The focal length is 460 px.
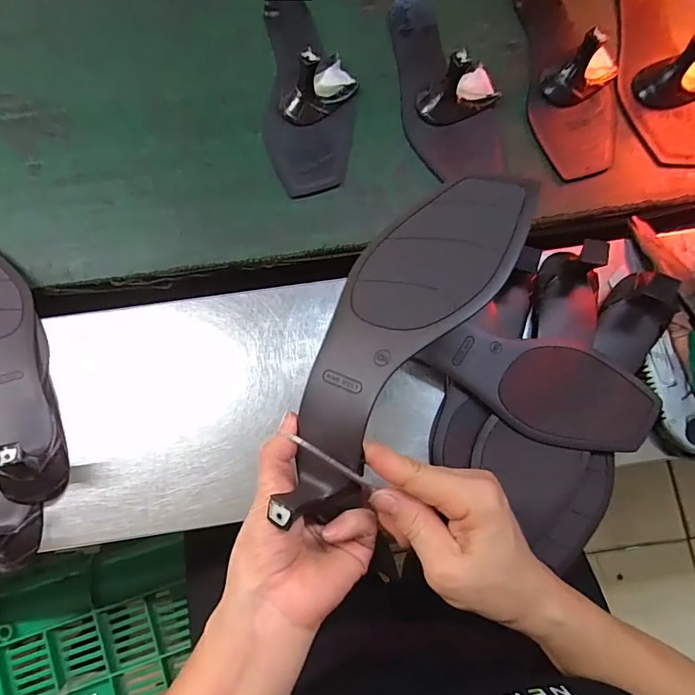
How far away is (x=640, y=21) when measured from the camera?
519mm

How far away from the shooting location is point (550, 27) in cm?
51.4

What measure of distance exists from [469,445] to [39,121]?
524 millimetres

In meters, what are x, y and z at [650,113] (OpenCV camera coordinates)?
(0.304, -0.230, 0.487)

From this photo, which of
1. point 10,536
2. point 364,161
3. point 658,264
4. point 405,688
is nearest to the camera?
point 405,688

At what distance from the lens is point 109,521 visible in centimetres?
36.6

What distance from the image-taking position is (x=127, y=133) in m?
0.487

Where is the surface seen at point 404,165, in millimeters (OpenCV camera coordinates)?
(55, -175, 471)

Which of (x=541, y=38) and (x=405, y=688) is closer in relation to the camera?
(x=405, y=688)

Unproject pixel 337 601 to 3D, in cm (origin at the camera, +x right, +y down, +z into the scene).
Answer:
(-0.6, 14.8, 25.3)

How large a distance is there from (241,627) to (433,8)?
0.598 m

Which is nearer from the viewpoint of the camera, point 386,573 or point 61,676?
point 386,573

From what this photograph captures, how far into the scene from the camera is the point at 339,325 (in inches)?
11.09

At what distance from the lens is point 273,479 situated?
0.272m

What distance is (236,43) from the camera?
0.513 meters

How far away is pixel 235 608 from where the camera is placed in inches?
9.50

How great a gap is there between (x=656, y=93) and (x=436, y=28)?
231mm

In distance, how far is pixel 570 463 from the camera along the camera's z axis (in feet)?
1.179

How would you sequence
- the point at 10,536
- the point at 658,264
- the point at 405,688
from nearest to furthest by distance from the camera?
the point at 405,688 → the point at 10,536 → the point at 658,264

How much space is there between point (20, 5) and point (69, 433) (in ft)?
1.543

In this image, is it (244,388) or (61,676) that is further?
(61,676)

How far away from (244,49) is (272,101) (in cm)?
7.0

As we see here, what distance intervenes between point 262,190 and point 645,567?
1287mm
